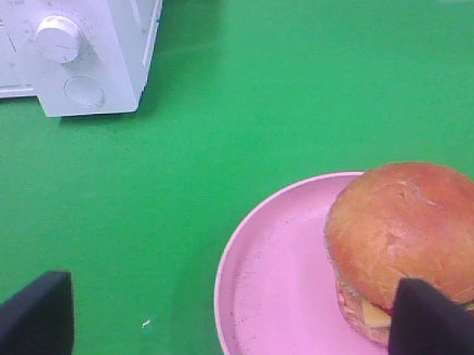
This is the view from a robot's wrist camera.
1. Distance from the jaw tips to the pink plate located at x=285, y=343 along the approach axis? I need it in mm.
Roughly 191 mm.
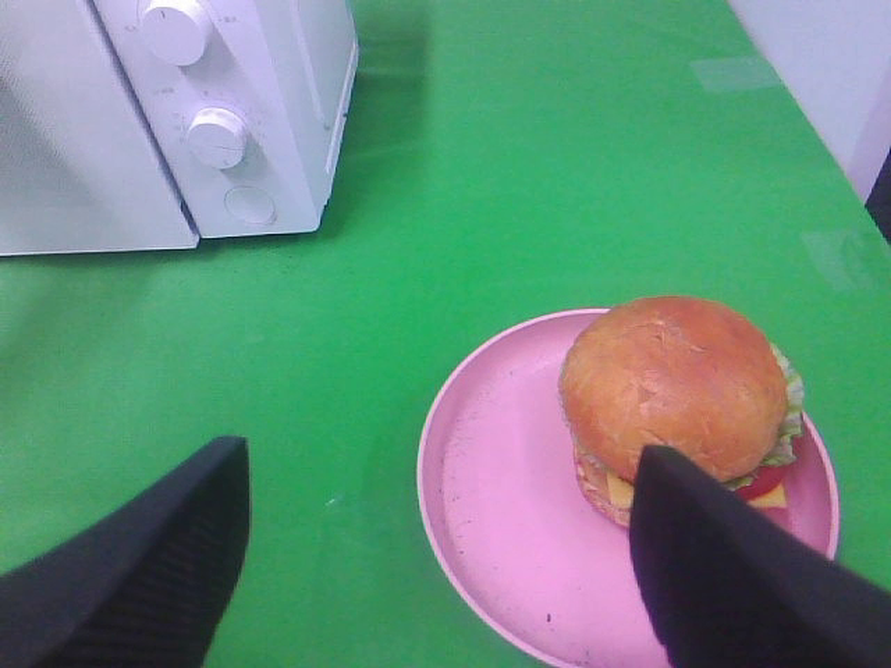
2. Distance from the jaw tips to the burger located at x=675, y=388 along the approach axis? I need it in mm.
Roughly 161 mm.
